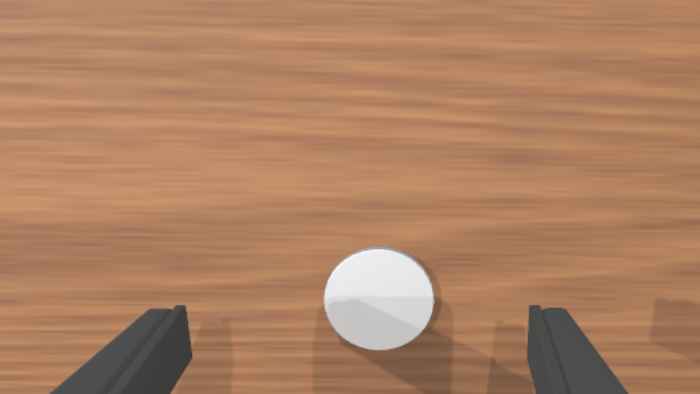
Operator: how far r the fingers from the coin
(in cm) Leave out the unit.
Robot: 2.9
